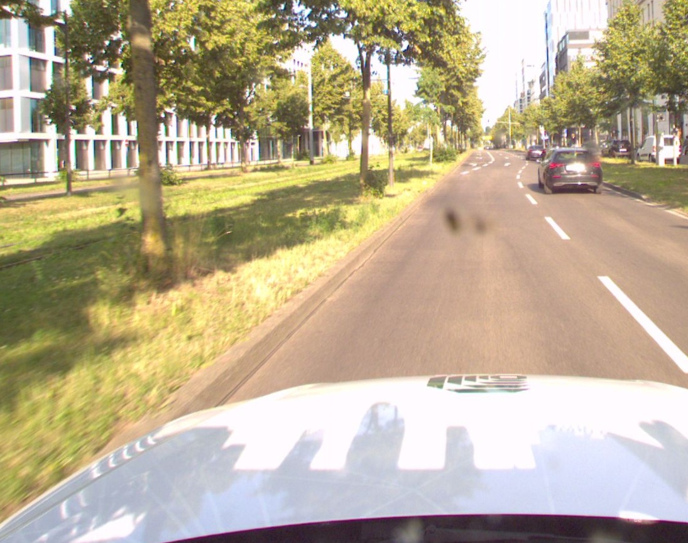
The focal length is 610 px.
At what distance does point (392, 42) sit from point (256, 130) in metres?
56.1

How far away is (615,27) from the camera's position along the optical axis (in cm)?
3086

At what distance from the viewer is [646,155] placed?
34.9 meters

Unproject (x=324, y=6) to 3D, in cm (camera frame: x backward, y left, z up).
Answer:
(-1397, 47, 615)

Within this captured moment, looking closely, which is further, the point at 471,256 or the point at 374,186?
the point at 374,186

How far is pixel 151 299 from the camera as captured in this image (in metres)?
5.91

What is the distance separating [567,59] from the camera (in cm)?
4882

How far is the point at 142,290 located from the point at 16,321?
94cm

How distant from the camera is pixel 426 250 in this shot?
908 cm

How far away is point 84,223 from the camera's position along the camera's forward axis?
14.0 meters

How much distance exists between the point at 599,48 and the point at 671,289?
3082 cm

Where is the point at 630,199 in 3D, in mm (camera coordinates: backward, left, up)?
(-15145, -7645, 1746)

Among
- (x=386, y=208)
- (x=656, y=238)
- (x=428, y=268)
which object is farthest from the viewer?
(x=386, y=208)

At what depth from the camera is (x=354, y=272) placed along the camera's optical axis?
7.77 metres

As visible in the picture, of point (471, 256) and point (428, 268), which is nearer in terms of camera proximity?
point (428, 268)

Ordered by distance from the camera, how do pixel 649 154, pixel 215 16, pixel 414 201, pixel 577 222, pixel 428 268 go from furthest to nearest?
pixel 649 154 → pixel 215 16 → pixel 414 201 → pixel 577 222 → pixel 428 268

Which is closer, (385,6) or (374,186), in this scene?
(385,6)

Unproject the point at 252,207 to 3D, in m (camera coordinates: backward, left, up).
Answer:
(-16.25, 2.18, 1.66)

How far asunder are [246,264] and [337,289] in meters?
1.36

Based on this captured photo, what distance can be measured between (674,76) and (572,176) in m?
9.63

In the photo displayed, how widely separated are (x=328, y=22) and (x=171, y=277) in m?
9.72

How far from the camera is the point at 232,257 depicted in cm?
826

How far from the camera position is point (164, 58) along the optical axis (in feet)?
97.5
